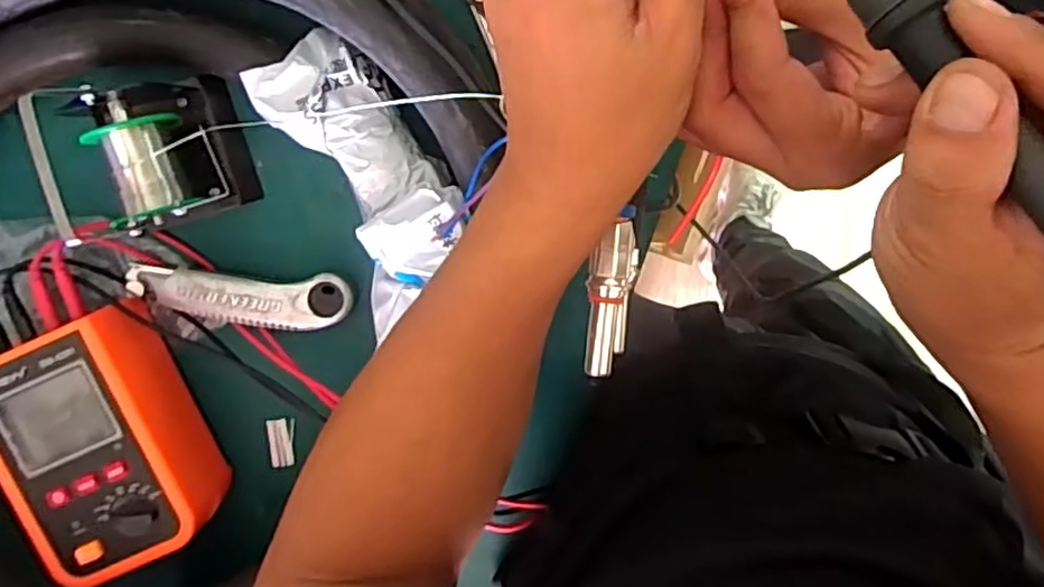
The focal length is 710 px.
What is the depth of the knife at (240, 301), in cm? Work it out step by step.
Opposite edges: (126, 288), (354, 301)
Actual size parallel to the image plane: about 15.2 cm
Apparent size = sqrt((354 - 126)^2 + (301 - 288)^2) = 228 px
Depth = focal length * actual size / apparent size = 710 * 15.2 / 228 = 47.3 cm
